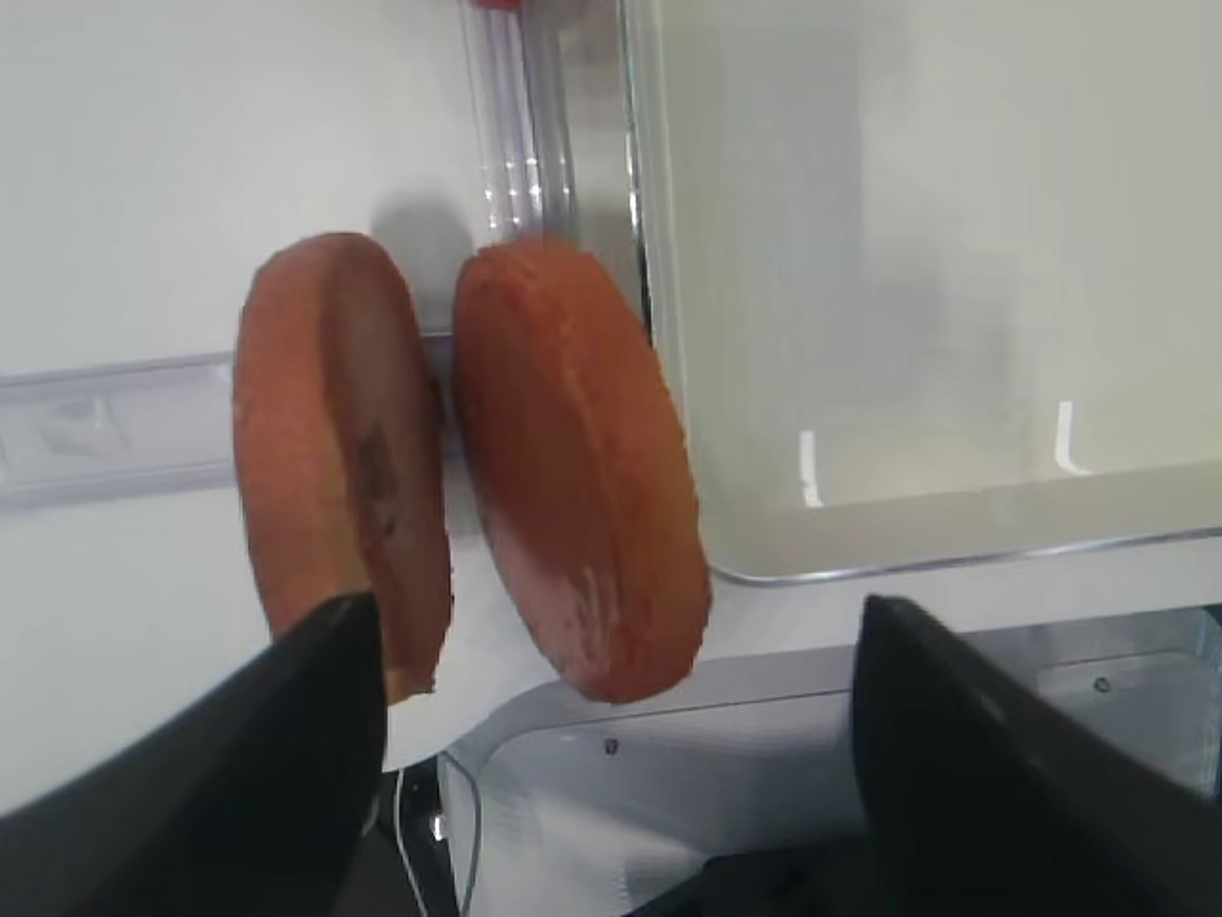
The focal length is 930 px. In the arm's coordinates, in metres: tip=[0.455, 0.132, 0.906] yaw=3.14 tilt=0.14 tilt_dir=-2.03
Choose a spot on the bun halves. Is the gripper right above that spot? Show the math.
Bun halves: at (575, 470)
Going straight down, the gripper lands at: (604, 532)
Error right in the picture ≈ -0.004 m
Error up in the picture ≈ 0.008 m
Picture right, in the arm's axes = (cos(yaw), sin(yaw)) = (cos(3.14), sin(3.14)) = (-1.000, 0.002)
Picture up, in the arm's axes = (-sin(yaw), cos(yaw)) = (-0.002, -1.000)
Move = error right * picture right + error up * picture up = -0.004 * (-1.000, 0.002) + 0.008 * (-0.002, -1.000) = (0.004, -0.008) m
Goal = tip + move = (0.455, 0.132) + (0.004, -0.008) = (0.459, 0.124) m
Length of the move = sqrt(0.004^2 + (-0.008)^2) = 0.009 m
Lined up (within 0.02 m)? 0.009 < 0.02, so yes
